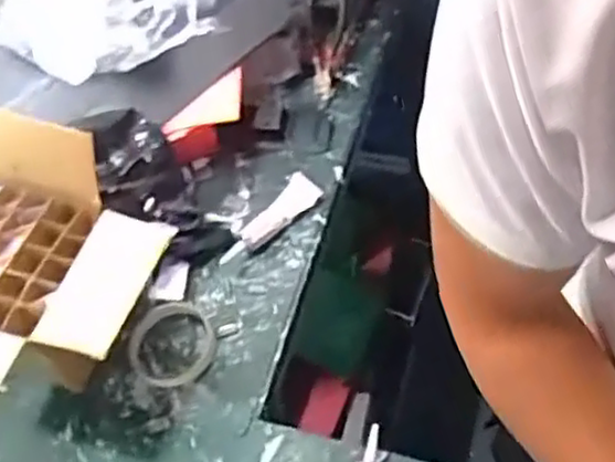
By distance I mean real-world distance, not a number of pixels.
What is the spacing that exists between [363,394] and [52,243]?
74.0cm

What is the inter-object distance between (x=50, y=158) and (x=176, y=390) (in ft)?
0.833

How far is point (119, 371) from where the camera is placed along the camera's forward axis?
80.5 cm

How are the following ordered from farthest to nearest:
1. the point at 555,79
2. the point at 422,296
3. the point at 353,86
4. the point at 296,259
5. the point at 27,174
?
the point at 422,296, the point at 353,86, the point at 296,259, the point at 27,174, the point at 555,79

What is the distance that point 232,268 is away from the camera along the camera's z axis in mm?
842

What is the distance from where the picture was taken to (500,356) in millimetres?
453

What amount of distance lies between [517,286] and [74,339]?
0.388m

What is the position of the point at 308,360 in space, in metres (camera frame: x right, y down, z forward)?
(0.002, 0.223, 1.344)

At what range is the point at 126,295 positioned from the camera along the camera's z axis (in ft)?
2.272

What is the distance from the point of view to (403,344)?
1392mm

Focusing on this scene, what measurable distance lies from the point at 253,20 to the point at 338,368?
0.689 metres

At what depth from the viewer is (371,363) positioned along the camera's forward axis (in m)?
1.374

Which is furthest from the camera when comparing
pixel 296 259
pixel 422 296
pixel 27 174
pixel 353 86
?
pixel 422 296

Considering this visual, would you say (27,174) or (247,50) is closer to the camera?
(27,174)

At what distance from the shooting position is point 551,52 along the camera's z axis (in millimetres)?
253

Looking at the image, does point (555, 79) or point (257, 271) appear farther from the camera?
point (257, 271)

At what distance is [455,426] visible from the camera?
52.77 inches

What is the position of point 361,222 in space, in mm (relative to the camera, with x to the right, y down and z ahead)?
(102, -16, 1476)

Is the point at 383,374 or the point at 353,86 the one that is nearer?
the point at 353,86

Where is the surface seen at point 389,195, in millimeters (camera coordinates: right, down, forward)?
(157, -69, 1496)

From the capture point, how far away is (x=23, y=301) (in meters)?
0.709

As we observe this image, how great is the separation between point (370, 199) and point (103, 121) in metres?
0.739

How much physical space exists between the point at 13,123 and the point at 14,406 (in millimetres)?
321
